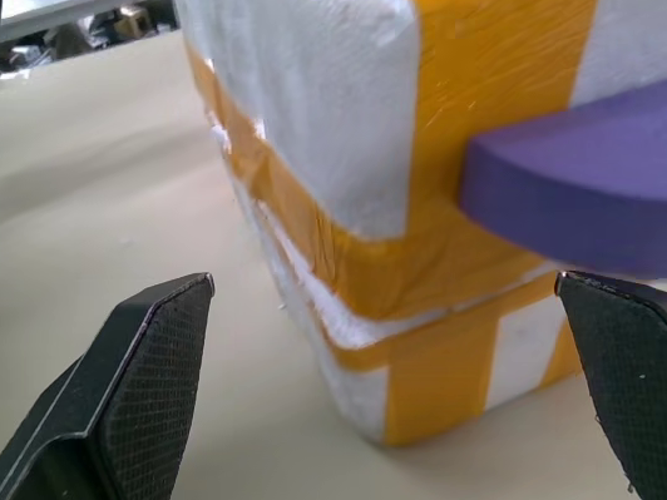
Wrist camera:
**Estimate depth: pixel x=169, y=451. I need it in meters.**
0.07 m.

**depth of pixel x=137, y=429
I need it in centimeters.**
6 cm.

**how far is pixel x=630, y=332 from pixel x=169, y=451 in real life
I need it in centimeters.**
7 cm.

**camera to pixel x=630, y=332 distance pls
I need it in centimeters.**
8 cm.

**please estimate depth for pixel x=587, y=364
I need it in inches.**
4 in.

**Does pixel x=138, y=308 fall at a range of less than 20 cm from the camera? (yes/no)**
Yes.

